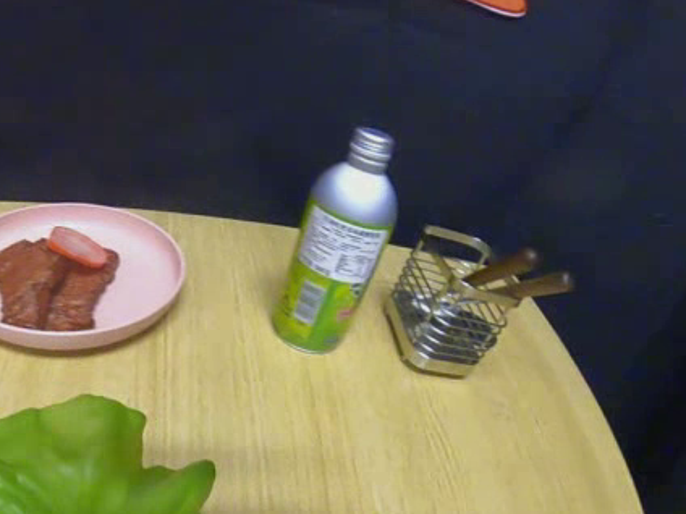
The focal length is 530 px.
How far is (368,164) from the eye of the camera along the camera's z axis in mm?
370

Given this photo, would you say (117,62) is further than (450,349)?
Yes

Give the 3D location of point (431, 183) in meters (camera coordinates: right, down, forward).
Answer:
(0.123, -0.112, 0.694)

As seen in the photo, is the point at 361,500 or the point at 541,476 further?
the point at 541,476

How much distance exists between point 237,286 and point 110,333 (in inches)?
6.67

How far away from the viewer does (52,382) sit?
0.320 m

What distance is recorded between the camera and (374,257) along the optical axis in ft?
1.310

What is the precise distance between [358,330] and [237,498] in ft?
0.775

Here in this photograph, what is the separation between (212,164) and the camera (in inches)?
25.08

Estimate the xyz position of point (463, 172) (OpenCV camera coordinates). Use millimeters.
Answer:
(169, -132, 691)

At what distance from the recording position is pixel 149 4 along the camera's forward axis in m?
0.516

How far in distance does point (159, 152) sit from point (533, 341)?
500 mm

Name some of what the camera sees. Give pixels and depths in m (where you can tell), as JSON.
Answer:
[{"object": "wire basket", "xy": [447, 312]}, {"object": "green-labelled bottle", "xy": [334, 248], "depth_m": 0.388}, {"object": "pink plate", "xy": [143, 272], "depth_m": 0.460}, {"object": "leafy greens", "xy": [62, 498], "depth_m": 0.116}]

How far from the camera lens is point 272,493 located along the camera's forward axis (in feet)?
1.010

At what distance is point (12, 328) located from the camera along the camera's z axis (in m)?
0.313

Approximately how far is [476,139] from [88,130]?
481 mm

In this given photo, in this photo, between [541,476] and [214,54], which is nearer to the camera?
[541,476]

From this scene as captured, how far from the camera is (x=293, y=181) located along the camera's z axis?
66.7 cm
